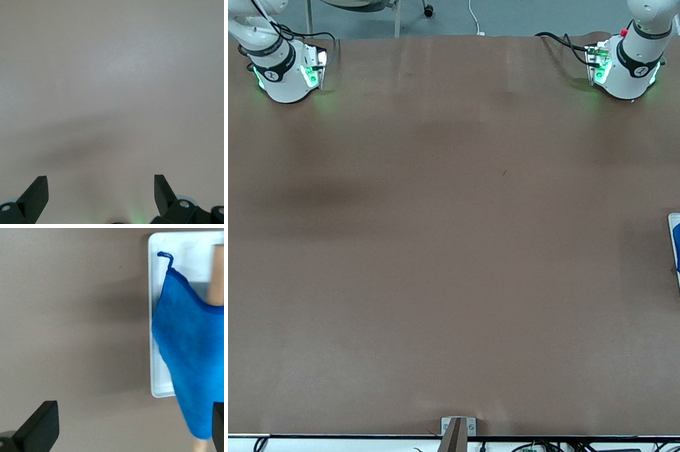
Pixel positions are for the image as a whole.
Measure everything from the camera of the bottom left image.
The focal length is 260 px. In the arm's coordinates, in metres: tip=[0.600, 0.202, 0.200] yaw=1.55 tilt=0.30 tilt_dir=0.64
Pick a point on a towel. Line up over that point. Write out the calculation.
Towel: pixel (207, 360)
Spot straight below the gripper: (116, 319)
Offset right in the picture ≈ 0.076 m
Offset up in the picture ≈ -0.004 m
Picture right, in the arm's axes = (cos(yaw), sin(yaw)) = (cos(1.55), sin(1.55)) = (0.021, 1.000)
Picture up, in the arm's axes = (-sin(yaw), cos(yaw)) = (-1.000, 0.021)
Move = offset right × picture right + offset up × picture up = 0.076 × (0.021, 1.000) + (-0.004) × (-1.000, 0.021) = (0.006, 0.076) m
New position = tip + move = (0.600, 0.202) + (0.006, 0.076) = (0.606, 0.278) m
Length of the move = √(0.006² + 0.076²) = 0.076 m
Lined up to begin with (within 0.02 m)? 0.076 ≥ 0.02, so no
